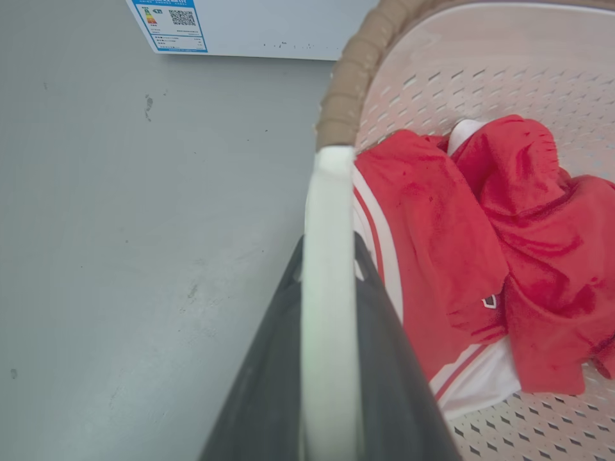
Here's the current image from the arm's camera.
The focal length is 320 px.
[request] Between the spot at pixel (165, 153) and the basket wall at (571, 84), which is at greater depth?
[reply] The spot at pixel (165, 153)
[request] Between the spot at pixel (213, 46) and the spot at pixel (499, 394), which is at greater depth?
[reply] The spot at pixel (213, 46)
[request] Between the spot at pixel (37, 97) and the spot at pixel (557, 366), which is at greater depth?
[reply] The spot at pixel (37, 97)
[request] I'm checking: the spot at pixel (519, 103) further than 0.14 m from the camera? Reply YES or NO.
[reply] YES
